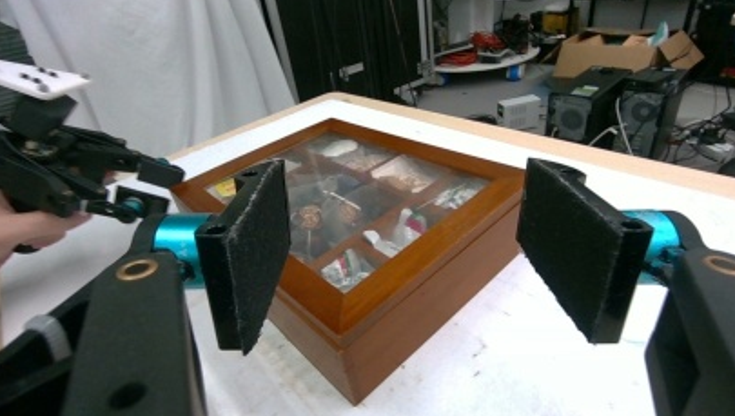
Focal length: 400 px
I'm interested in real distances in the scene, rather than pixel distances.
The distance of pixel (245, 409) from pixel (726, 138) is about 214.8 centimetres.
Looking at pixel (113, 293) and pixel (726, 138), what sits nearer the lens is pixel (113, 293).
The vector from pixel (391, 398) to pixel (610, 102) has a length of 162.1 centimetres.
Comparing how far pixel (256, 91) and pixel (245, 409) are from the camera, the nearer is pixel (245, 409).
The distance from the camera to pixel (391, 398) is 22.8 centimetres.
